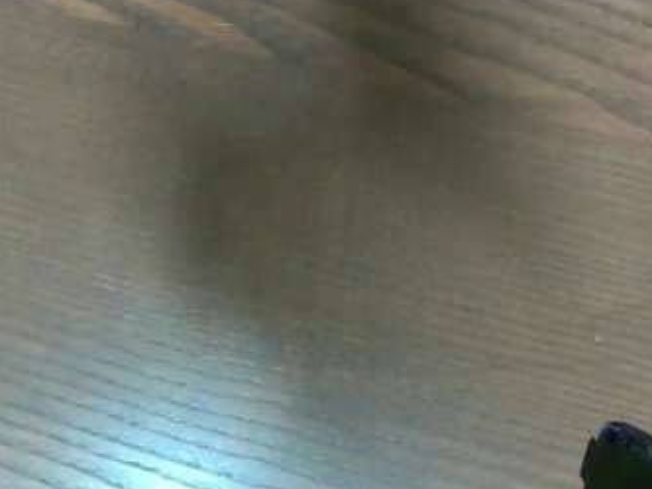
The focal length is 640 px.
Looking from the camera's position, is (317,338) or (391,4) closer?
(317,338)

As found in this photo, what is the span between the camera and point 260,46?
0.26m

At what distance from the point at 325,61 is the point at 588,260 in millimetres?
133

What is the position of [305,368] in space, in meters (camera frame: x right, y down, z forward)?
(-0.008, 0.047, 0.245)

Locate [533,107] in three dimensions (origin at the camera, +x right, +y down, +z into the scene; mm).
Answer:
(85, -57, 267)

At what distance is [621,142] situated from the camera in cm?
26.9

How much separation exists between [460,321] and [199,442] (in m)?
0.11

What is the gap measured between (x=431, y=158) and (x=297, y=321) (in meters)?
0.09

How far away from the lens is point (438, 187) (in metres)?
0.26

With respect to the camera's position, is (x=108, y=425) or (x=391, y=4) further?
(x=391, y=4)

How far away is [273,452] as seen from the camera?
240mm

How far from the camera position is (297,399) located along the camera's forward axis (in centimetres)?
24.3

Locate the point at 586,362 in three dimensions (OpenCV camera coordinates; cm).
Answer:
(10.1, 4.6, 25.6)

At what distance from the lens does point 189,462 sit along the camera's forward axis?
236mm

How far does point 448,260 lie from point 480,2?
0.11m

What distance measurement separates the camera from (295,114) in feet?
0.84

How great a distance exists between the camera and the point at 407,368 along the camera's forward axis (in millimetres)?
249

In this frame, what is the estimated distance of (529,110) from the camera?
26.7 centimetres

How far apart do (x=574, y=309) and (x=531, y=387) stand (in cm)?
3.6

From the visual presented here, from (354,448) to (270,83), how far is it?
147 mm
